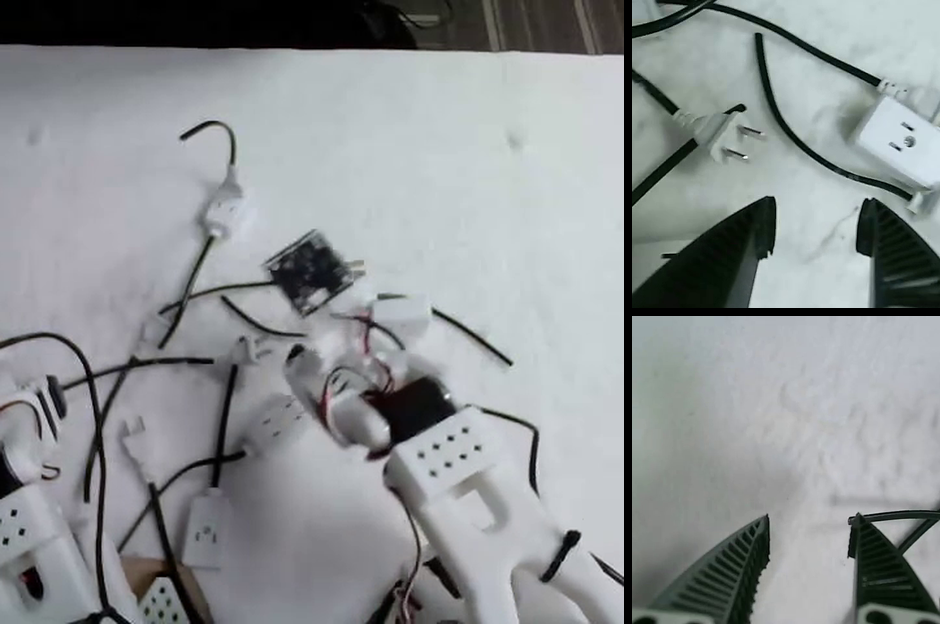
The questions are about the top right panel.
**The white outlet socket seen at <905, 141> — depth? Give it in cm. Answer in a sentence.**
Seen from the camera, the white outlet socket seen at <905, 141> lies at a depth of 18.0 cm.

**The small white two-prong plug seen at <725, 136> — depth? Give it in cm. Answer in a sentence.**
Seen from the camera, the small white two-prong plug seen at <725, 136> lies at a depth of 18.7 cm.

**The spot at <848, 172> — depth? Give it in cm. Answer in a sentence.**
Seen from the camera, the spot at <848, 172> lies at a depth of 19.3 cm.

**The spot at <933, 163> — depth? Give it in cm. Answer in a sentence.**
Seen from the camera, the spot at <933, 163> lies at a depth of 17.9 cm.

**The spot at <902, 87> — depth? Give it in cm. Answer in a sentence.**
Seen from the camera, the spot at <902, 87> lies at a depth of 20.0 cm.

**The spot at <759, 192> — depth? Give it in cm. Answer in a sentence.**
Seen from the camera, the spot at <759, 192> lies at a depth of 19.4 cm.

